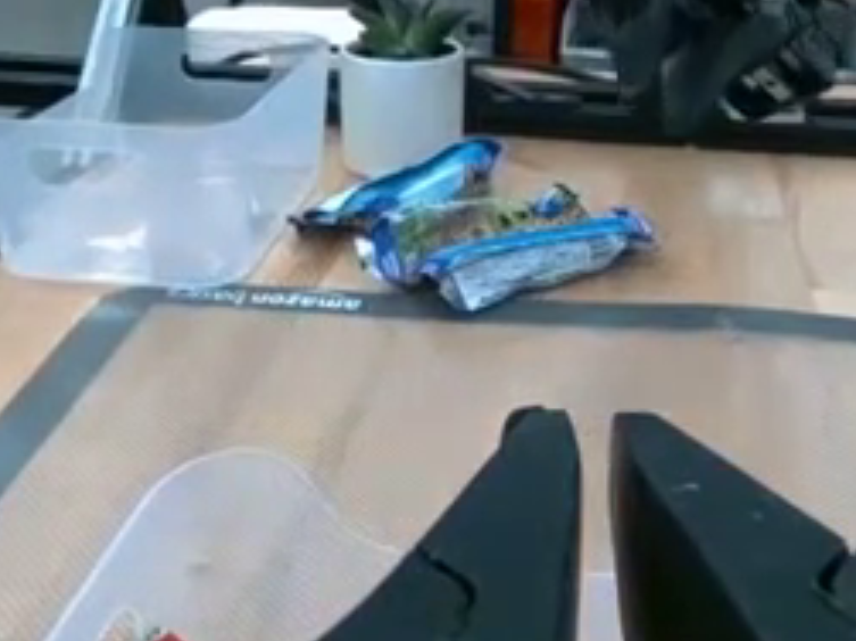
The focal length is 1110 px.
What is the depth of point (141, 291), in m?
0.53
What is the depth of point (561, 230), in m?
0.56
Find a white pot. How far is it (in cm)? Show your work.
Location: (400, 93)
Opposite edges: (343, 115), (462, 108)
Apparent span = sqrt((462 - 343)^2 + (115 - 108)^2) = 119 px
True span ≈ 7.2 cm
Depth = focal length * true span / apparent span = 1110 * 7.2 / 119 = 67.2 cm
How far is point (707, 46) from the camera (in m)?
0.55
